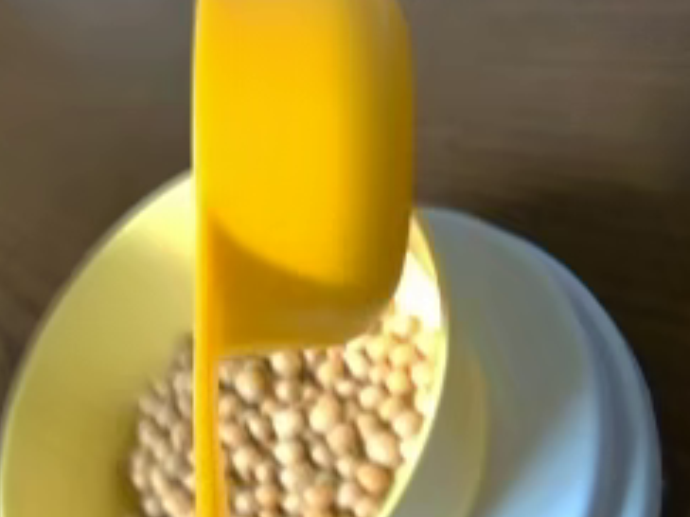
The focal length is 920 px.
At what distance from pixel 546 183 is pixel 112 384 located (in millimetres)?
139

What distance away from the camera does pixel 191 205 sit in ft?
0.75

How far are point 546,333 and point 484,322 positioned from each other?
0.01 meters

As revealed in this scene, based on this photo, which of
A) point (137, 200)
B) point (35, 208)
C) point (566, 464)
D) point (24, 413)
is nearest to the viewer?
point (566, 464)

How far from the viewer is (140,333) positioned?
0.796 ft

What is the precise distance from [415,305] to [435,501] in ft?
0.21

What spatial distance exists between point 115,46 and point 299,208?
38.9 centimetres

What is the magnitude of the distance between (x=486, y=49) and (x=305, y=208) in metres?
0.23

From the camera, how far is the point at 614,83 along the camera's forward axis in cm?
29.2

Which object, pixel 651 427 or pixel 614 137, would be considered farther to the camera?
pixel 614 137

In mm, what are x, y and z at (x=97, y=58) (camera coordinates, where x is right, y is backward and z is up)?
(-128, -471, 103)

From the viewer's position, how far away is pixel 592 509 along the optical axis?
18.9 centimetres

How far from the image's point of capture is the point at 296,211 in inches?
4.33

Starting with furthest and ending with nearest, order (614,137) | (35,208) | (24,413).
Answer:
(35,208) > (614,137) > (24,413)

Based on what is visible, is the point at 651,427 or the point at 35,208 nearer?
the point at 651,427

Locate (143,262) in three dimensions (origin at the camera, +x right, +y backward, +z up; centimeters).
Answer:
(-5.3, -23.7, -0.1)

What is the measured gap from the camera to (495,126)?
1.004 ft

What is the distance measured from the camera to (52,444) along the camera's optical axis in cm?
22.3

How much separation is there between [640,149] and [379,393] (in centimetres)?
11.1

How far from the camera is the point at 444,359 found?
0.16 m

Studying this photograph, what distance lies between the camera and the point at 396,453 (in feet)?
0.68

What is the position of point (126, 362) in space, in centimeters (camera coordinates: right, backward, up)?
(-5.9, -24.1, -2.8)
